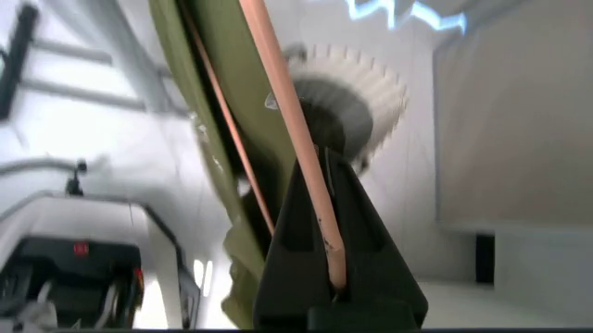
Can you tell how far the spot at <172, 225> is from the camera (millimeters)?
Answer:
About 1024 millimeters from the camera.
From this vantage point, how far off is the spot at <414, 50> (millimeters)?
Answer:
1385 millimeters, roughly.
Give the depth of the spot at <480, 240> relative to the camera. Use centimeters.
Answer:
Maybe 129.5 centimeters.
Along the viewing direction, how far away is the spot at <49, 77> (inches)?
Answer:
38.7 inches or so.
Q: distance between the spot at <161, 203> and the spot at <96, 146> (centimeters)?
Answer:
That's roughly 28.7 centimeters.
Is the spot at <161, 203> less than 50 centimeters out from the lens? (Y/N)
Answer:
N.
